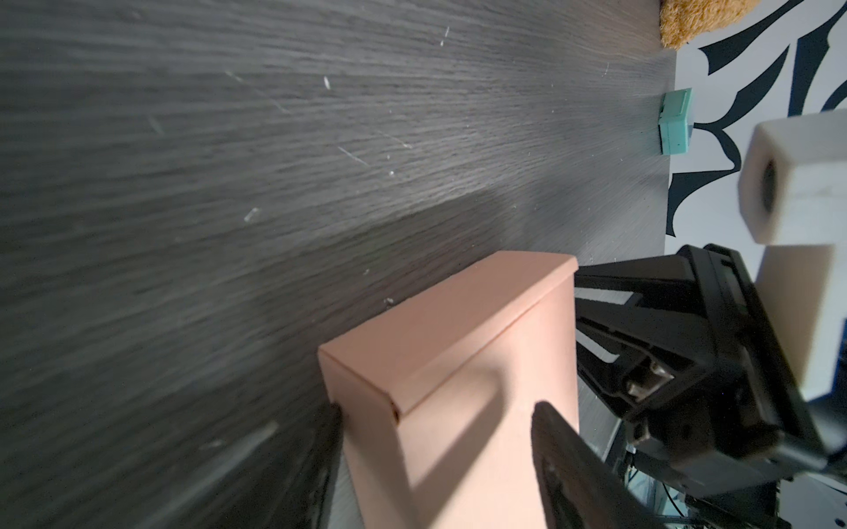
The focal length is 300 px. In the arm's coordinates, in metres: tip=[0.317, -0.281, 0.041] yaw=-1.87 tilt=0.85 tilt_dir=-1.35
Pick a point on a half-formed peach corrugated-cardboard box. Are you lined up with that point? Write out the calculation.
Half-formed peach corrugated-cardboard box: at (439, 375)
Going straight down, the gripper lands at: (431, 423)
Offset right in the image ≈ -0.009 m (measured parallel to the ground, though from here the point appears right of the landing spot)
Offset up in the image ≈ 0.023 m
Image right, in the arm's axes = (cos(yaw), sin(yaw)) = (cos(-1.87), sin(-1.87)) = (-0.295, -0.956)
Image up, in the arm's axes = (-sin(yaw), cos(yaw)) = (0.956, -0.295)
Move = offset right · image right + offset up · image up = -0.009 · (-0.295, -0.956) + 0.023 · (0.956, -0.295) = (0.025, 0.002) m
New position = tip + move = (0.317, -0.281) + (0.025, 0.002) = (0.342, -0.279) m
Distance to move = √(0.025² + 0.002²) = 0.025 m
Lined up (within 0.02 m)? 0.025 ≥ 0.02, so no
